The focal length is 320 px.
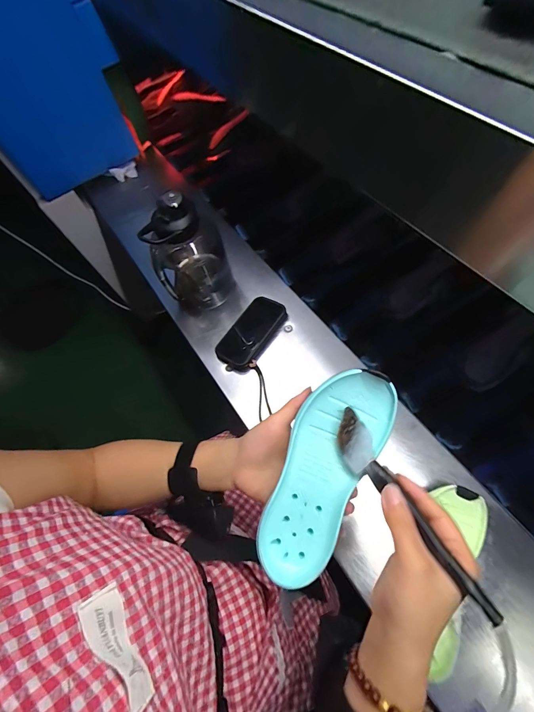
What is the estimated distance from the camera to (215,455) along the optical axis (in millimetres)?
336

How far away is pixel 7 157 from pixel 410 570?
1.224m

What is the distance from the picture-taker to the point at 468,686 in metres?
0.379

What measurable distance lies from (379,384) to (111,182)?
99.5 centimetres

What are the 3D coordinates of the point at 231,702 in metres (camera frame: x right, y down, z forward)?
(-0.034, 0.332, 0.302)

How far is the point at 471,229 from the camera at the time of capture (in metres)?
0.616

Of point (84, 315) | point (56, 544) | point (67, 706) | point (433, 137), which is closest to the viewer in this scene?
point (67, 706)

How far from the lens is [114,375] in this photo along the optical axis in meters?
1.794

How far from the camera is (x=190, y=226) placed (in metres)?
0.507

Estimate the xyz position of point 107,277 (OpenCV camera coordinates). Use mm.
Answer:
(-645, -317, 1279)

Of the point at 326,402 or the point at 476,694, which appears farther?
the point at 476,694

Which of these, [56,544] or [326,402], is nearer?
[56,544]

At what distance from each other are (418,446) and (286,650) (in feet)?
1.073

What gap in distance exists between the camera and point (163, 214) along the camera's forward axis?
1.622 ft

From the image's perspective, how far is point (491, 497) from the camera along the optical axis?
47.4 centimetres

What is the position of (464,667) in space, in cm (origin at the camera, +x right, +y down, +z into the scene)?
(24.4, 38.4, 38.9)

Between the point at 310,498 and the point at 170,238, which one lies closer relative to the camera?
the point at 310,498

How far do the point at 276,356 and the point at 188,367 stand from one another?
1228 millimetres

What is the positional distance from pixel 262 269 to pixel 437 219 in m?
0.382

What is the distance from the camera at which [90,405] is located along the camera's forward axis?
6.365 ft

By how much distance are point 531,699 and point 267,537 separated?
1.297ft

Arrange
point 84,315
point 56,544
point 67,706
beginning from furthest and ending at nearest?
point 84,315 → point 56,544 → point 67,706

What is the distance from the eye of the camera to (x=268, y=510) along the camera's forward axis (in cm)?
30.4
